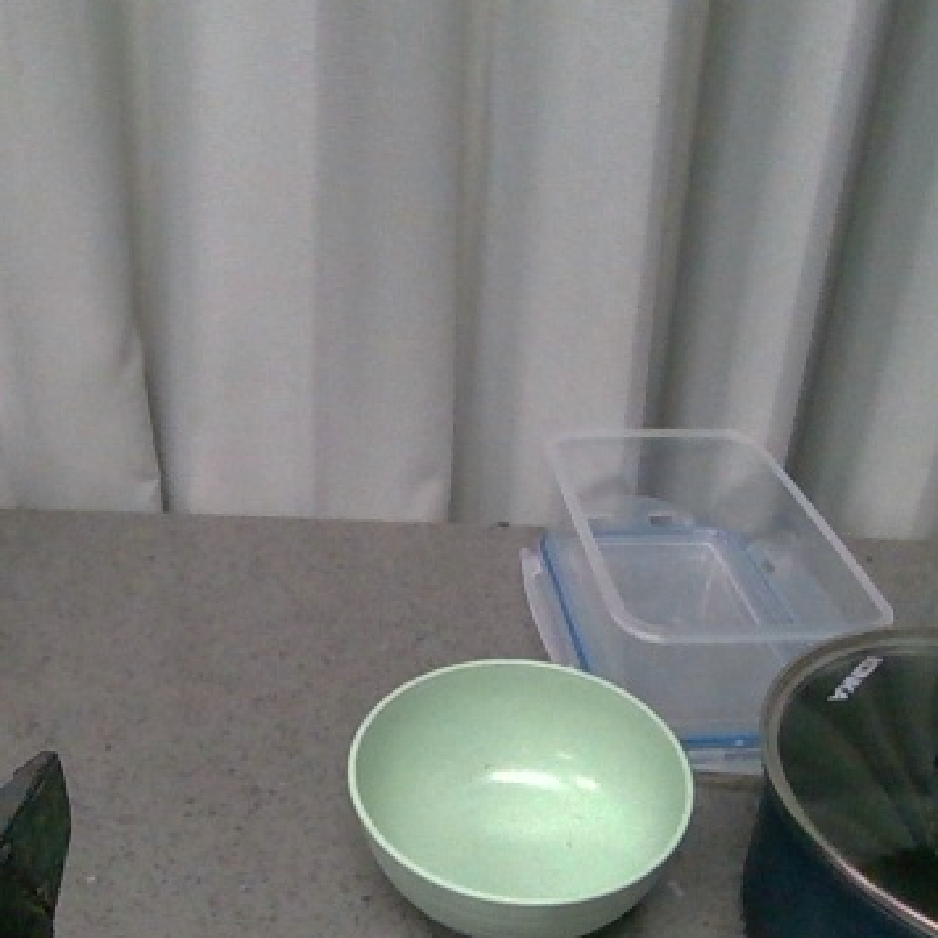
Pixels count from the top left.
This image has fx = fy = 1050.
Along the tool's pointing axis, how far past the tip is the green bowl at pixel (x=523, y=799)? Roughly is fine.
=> 0.28 m
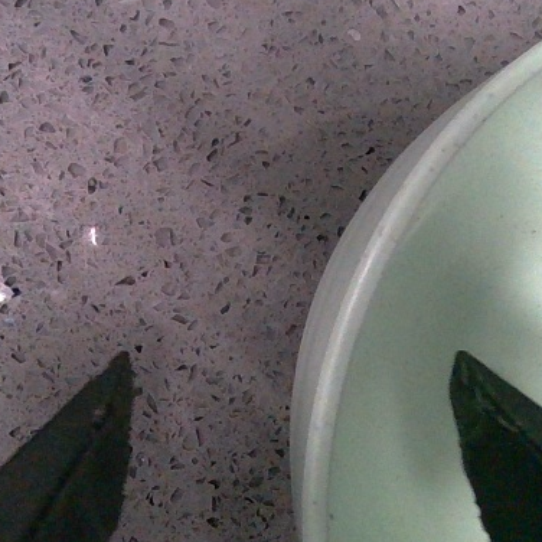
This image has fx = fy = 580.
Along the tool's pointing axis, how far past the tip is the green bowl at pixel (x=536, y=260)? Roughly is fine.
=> 0.03 m
